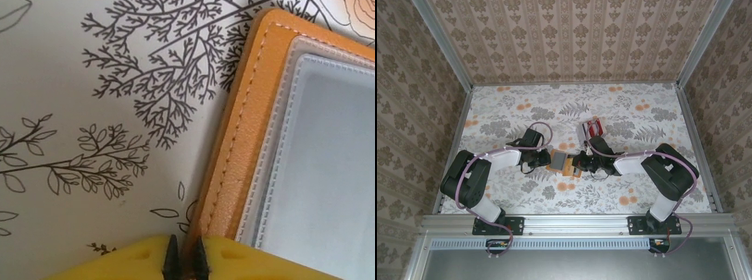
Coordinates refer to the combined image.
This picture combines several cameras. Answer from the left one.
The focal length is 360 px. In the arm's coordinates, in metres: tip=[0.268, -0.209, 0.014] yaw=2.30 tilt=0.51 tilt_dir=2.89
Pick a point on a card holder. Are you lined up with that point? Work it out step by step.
Card holder: at (255, 111)
Spot straight below the gripper: (187, 251)
Gap right in the image ≈ 0.018 m
Gap up in the image ≈ 0.036 m
Image right, in the arm's axes = (cos(yaw), sin(yaw)) = (cos(2.30), sin(2.30)) = (-0.666, 0.746)
Image up, in the arm's axes = (-sin(yaw), cos(yaw)) = (-0.746, -0.666)
Move = gap right * image right + gap up * image up = 0.018 * (-0.666, 0.746) + 0.036 * (-0.746, -0.666) = (-0.039, -0.011) m
New position = tip + move = (0.268, -0.209) + (-0.039, -0.011) = (0.229, -0.220) m
Distance to move = sqrt((-0.039)^2 + (-0.011)^2) = 0.041 m
Lined up (within 0.02 m)? 0.041 >= 0.02, so no
